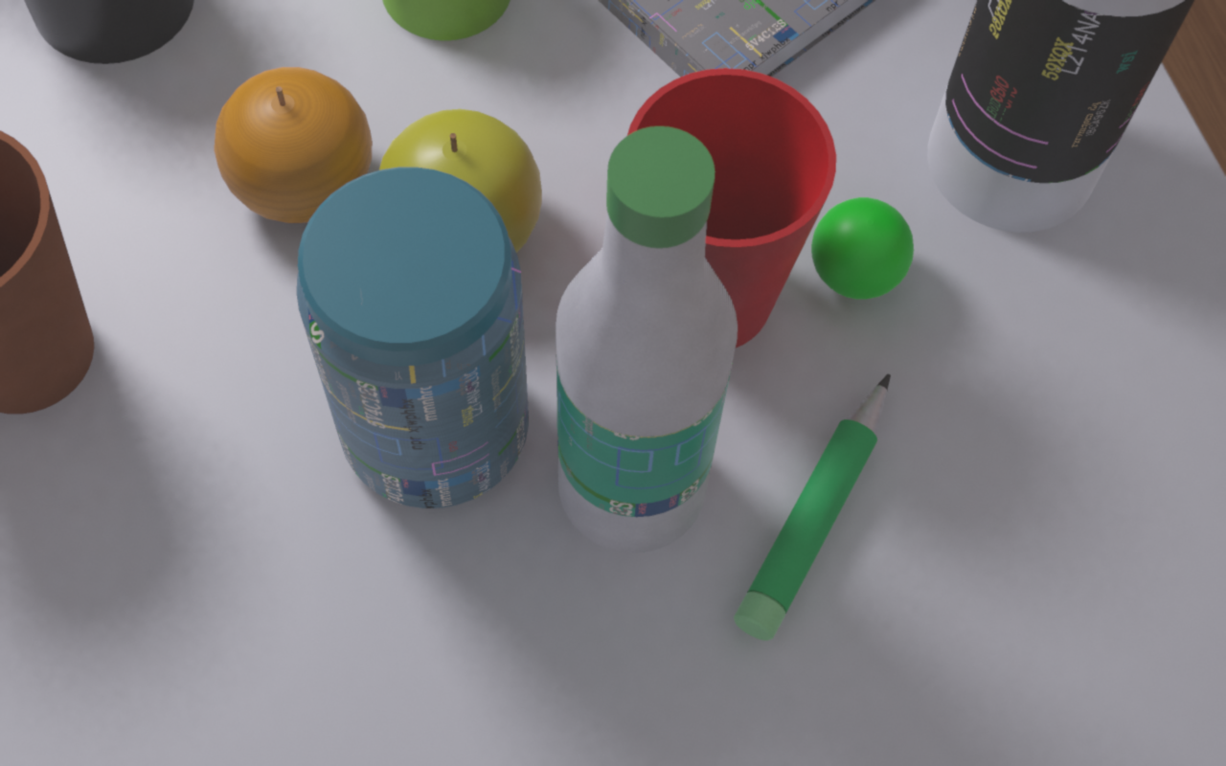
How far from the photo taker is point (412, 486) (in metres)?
0.634

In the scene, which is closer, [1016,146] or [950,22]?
[1016,146]

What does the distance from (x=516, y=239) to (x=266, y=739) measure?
0.724ft

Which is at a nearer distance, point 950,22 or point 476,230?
point 476,230

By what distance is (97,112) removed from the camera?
2.422ft

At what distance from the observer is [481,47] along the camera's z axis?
2.490ft

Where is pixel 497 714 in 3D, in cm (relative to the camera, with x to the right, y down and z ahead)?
(-4.4, 12.6, 62.5)

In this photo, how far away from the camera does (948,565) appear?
65.5 centimetres

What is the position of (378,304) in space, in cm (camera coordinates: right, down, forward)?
(-7.7, -2.6, 54.0)

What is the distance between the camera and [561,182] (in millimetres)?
728

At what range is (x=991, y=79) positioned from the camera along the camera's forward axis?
0.650m

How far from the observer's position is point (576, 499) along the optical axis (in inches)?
24.81

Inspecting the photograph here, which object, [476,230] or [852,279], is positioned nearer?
[476,230]

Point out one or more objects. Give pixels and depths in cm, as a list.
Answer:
- marker [811, 518]: 64.4 cm
- ball [862, 248]: 67.1 cm

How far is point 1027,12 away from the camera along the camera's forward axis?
0.608 m

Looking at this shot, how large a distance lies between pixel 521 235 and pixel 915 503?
19.4 centimetres

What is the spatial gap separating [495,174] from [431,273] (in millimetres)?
123

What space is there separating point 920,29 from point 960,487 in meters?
0.231
